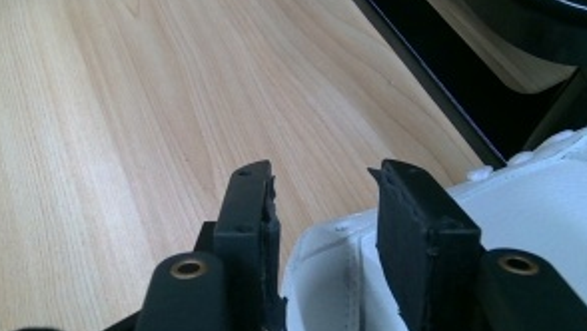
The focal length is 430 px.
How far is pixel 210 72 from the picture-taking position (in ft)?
0.84

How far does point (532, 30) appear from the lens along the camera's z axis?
0.423 ft

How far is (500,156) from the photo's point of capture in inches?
7.97

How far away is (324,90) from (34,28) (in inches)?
8.06

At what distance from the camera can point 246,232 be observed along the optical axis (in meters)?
0.08

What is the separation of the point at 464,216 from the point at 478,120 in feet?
0.50

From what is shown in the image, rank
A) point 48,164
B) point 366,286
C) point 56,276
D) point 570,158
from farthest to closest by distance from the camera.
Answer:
1. point 48,164
2. point 56,276
3. point 570,158
4. point 366,286

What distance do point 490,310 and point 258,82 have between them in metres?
0.20

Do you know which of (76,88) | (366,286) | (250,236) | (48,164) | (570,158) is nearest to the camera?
(250,236)

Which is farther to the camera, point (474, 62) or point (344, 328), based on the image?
point (474, 62)

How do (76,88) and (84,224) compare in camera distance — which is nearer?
(84,224)

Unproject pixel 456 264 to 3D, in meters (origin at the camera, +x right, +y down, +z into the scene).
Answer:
(0.027, 0.017, 0.072)

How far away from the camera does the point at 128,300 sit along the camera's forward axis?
201mm

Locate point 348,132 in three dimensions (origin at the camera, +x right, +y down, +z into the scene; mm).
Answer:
(29, -17, 228)

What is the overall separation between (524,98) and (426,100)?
46 millimetres

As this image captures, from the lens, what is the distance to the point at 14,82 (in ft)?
0.89

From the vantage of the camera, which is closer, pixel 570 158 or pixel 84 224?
pixel 570 158

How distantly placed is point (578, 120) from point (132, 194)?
201 mm

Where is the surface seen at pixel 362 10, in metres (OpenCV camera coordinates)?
(0.041, -0.093, 0.262)

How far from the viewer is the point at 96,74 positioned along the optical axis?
0.27 metres

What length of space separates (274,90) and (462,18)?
0.385 feet

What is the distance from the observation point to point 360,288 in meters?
0.10

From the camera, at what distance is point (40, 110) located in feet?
0.84
